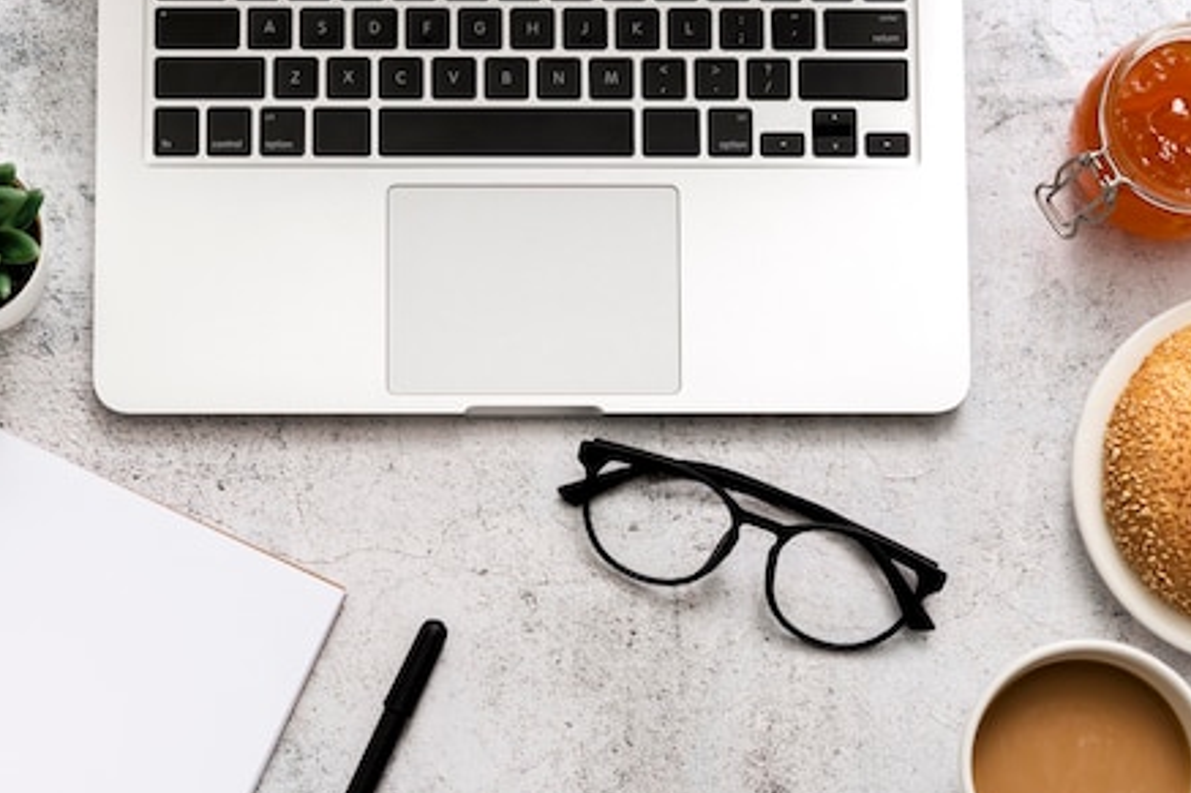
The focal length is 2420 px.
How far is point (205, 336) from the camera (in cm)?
86.0
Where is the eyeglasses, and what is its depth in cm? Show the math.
Location: (709, 521)
Edge pixels: (568, 483), (930, 617)
Size in the image = sqrt((930 - 568)**2 + (617 - 483)**2) = 386 px
Real size ~ 14.0 cm
Distance = focal length * real size / size in the image = 2420 * 14.0 / 386 = 87.8 cm
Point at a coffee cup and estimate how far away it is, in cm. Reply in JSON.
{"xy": [1096, 769], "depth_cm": 82.9}
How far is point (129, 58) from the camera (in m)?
0.861
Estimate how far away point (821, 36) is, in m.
0.864
